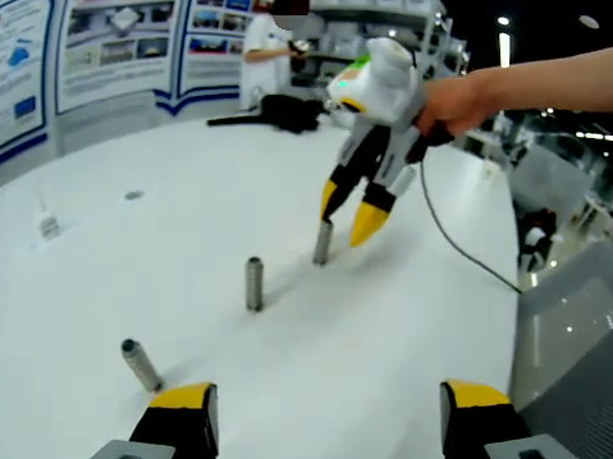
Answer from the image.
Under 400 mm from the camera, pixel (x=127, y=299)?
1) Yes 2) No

1) Yes

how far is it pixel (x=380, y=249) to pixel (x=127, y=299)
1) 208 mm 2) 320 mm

2) 320 mm

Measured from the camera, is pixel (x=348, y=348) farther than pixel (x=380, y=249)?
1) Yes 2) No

2) No

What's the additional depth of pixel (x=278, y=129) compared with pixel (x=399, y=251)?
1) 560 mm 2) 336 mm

1) 560 mm

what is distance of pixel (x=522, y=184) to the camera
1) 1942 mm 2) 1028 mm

2) 1028 mm

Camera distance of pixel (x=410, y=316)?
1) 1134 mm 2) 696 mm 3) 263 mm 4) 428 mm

3) 263 mm

